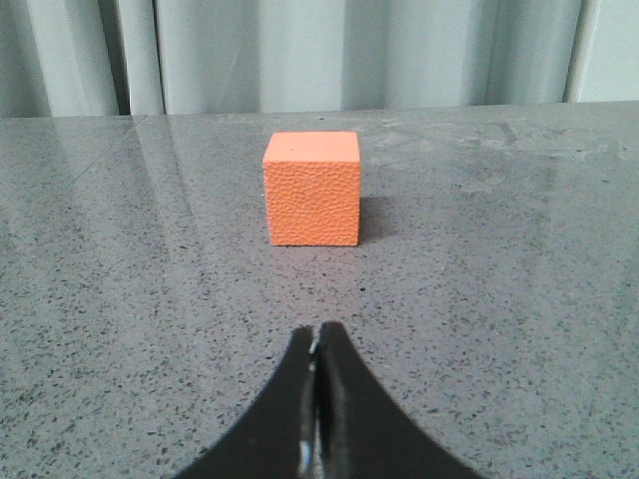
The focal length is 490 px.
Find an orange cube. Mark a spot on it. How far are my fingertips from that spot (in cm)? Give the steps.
Where the fingertips would meet: pixel (328, 362), depth ≈ 11.7 cm
Orange cube: pixel (312, 167), depth ≈ 29.9 cm
Ahead = object depth - fingertip depth = 29.9 - 11.7 = 18.2 cm
Right of the fingertips ≈ -0.6 cm
Down from the fingertips ≈ -6.9 cm
Distance = √(ahead² + right² + down²) = √(18.2² + (-0.6)² + (-6.9)²) = 19.5 cm
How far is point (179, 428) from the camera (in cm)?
19.6
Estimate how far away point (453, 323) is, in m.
0.250
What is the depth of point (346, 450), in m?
0.066
